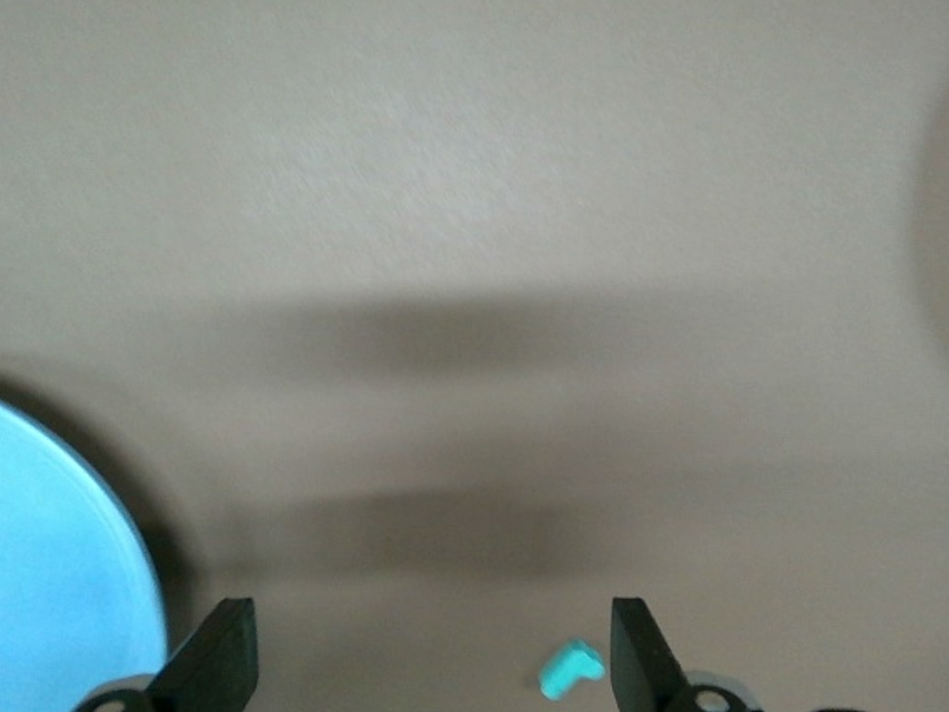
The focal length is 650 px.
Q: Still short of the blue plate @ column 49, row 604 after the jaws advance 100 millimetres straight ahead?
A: no
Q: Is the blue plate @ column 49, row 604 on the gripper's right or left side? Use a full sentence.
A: Measured against the claw, the blue plate @ column 49, row 604 lies left.
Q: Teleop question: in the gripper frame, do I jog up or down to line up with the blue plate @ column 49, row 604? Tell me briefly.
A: The gripper should go down.
